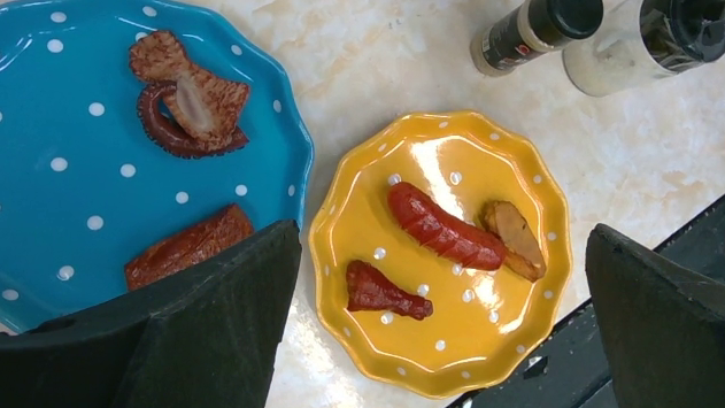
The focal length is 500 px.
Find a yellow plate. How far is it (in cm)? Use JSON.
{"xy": [471, 163], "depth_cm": 36.7}
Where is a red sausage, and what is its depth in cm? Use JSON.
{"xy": [455, 238], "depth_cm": 32.8}
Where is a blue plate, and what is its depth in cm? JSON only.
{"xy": [66, 192], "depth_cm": 27.1}
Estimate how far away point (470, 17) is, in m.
0.385
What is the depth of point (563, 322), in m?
0.402
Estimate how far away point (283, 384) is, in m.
0.317
